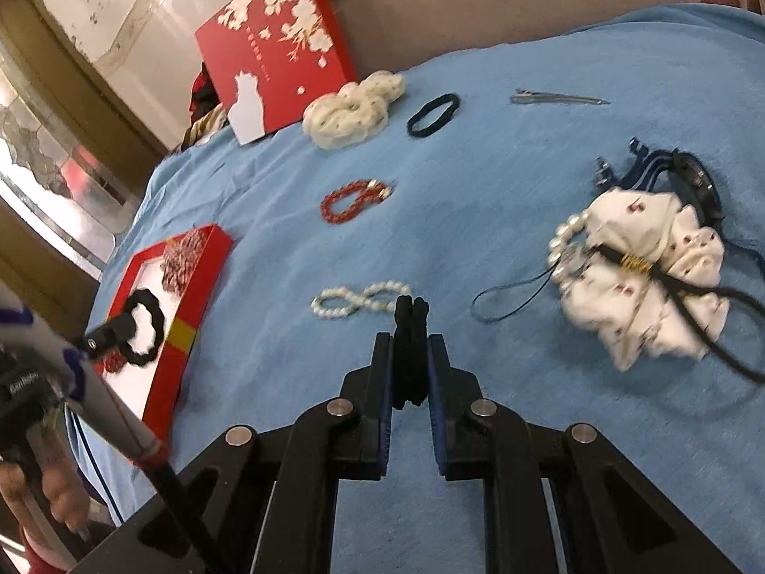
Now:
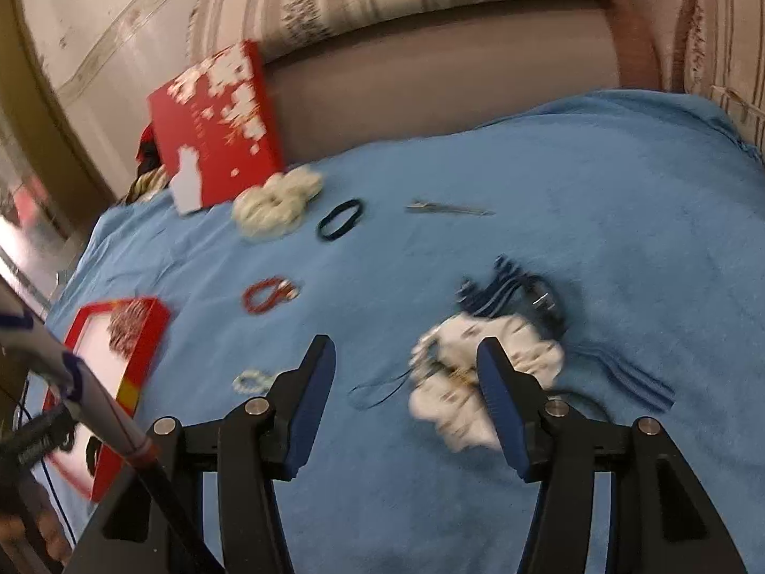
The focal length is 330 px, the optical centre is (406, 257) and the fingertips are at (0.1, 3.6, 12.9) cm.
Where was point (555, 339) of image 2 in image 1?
[714, 228]
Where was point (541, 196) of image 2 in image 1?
[655, 89]
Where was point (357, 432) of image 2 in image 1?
[487, 353]
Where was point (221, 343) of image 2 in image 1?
[294, 262]
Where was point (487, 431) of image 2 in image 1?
[681, 332]
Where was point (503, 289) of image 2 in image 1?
[649, 169]
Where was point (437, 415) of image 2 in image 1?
[609, 313]
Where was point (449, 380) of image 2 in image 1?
[616, 269]
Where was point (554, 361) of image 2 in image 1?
[719, 253]
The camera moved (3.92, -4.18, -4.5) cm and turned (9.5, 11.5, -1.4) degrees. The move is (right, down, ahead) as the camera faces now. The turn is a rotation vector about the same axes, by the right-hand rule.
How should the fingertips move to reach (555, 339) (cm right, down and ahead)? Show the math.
In image 1: (714, 228)
Lens distortion: too large to triangulate
Depth: about 18.9 cm
Right of the camera: about 9.5 cm
Down from the camera: about 5.2 cm
Offset = (right, down, depth) - fingertips = (9.5, 5.2, 18.9) - (0.1, 3.6, 12.9) = (9.4, 1.6, 6.0) cm
Between the fingers? no
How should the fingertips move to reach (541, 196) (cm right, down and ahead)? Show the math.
In image 1: (655, 89)
Lens distortion: too large to triangulate
Depth: about 29.3 cm
Right of the camera: about 13.0 cm
Down from the camera: about -5.8 cm
Offset = (right, down, depth) - fingertips = (13.0, -5.8, 29.3) - (0.1, 3.6, 12.9) = (12.9, -9.4, 16.4) cm
Between the fingers? no
